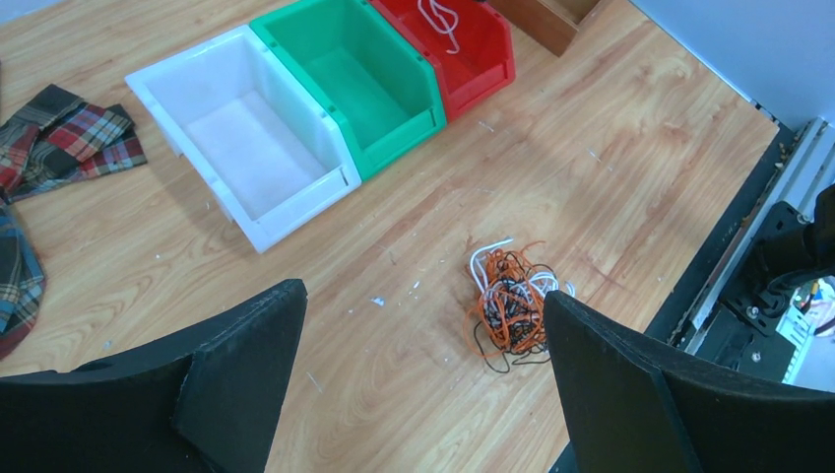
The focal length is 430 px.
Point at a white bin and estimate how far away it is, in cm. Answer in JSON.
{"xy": [238, 117], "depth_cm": 45.1}
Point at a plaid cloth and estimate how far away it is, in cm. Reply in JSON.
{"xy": [68, 138], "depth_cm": 39.3}
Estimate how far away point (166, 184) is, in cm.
41.3
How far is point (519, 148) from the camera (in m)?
0.518
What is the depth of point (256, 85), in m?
0.455
